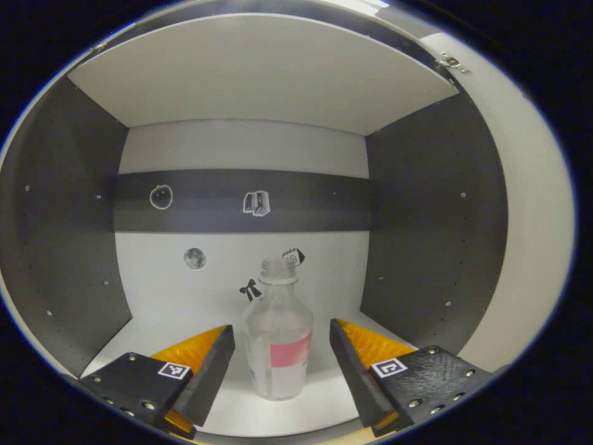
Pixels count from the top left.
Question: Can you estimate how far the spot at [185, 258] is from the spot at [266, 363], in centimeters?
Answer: Around 24.8 cm.

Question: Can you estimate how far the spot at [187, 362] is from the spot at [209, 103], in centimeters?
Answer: Around 36.6 cm.

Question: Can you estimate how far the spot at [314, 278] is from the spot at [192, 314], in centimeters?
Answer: Around 25.1 cm.

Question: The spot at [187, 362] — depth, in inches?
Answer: Around 3.0 in.

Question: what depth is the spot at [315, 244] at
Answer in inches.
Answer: Around 14.2 in.

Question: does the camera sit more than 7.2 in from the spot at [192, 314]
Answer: Yep.

